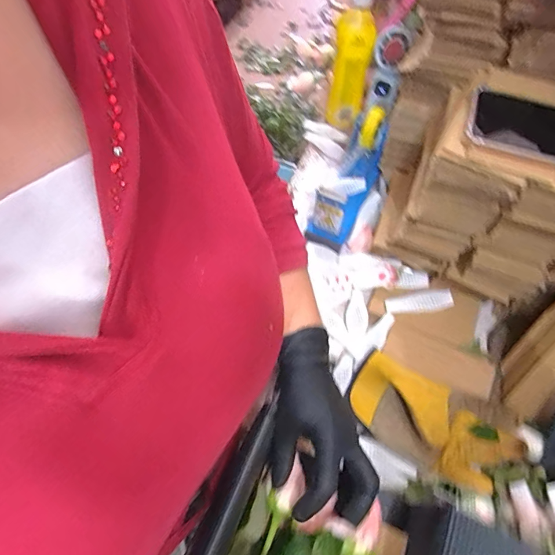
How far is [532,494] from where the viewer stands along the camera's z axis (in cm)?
40.1

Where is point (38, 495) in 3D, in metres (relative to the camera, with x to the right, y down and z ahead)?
(-0.090, 0.082, 0.145)

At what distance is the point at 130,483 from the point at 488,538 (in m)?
0.239

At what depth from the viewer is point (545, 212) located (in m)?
0.383

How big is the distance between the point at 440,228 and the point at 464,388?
205mm

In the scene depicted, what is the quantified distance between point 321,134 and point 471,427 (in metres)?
0.539

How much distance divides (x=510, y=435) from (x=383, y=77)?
0.559 m

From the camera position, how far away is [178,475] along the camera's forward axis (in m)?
0.195

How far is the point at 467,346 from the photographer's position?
0.512 metres

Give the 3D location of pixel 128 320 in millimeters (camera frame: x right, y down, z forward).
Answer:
(-65, 19, 167)

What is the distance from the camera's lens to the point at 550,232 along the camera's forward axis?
40.2 cm

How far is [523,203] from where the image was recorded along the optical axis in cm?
38.5

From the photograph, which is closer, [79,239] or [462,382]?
[79,239]

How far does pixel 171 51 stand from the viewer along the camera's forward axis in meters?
0.190

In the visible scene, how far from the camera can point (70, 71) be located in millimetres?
157

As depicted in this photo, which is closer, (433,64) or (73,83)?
(73,83)

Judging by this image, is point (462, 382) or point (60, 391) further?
point (462, 382)

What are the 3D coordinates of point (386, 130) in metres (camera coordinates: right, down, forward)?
(0.168, -0.227, 0.592)

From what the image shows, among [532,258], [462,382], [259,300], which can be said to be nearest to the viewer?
[259,300]

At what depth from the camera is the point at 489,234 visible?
44.2cm

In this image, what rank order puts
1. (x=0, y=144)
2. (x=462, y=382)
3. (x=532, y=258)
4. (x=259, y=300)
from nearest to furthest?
1. (x=0, y=144)
2. (x=259, y=300)
3. (x=532, y=258)
4. (x=462, y=382)

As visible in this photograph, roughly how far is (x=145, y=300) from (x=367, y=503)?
0.822ft
